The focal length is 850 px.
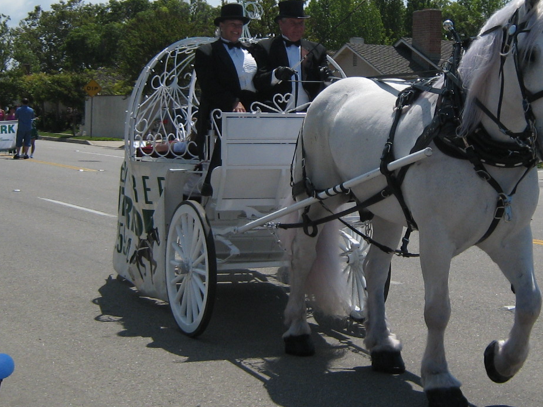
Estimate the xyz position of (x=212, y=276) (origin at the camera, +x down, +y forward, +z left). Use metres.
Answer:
(0.52, 6.30, 0.42)

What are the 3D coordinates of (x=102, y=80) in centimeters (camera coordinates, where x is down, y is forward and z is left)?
(-915, 6352, 1246)

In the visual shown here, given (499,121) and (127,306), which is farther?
(127,306)

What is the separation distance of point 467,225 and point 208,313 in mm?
2438

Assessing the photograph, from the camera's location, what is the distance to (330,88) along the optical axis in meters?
6.13

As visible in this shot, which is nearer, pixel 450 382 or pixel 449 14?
pixel 450 382

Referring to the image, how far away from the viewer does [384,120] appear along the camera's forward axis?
5.38 metres

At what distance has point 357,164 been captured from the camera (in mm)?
5529

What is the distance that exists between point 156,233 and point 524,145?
3.86m

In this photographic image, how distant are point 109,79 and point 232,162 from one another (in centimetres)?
6062

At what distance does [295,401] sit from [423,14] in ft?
108

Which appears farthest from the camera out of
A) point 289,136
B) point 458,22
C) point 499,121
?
point 458,22

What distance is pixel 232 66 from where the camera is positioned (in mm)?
7261

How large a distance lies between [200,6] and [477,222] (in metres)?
77.2

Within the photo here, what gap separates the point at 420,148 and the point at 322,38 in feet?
205

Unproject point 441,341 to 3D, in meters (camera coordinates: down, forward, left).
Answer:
(0.79, 4.91, -0.98)

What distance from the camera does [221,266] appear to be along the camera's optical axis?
6.76 meters

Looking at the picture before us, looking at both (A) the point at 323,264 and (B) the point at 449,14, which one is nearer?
(A) the point at 323,264

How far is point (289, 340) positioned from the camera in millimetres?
6150

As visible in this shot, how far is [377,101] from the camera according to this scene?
5.61m

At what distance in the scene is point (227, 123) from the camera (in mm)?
6646

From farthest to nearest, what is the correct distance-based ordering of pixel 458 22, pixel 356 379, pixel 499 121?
pixel 458 22, pixel 356 379, pixel 499 121

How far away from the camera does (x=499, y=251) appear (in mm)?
4863
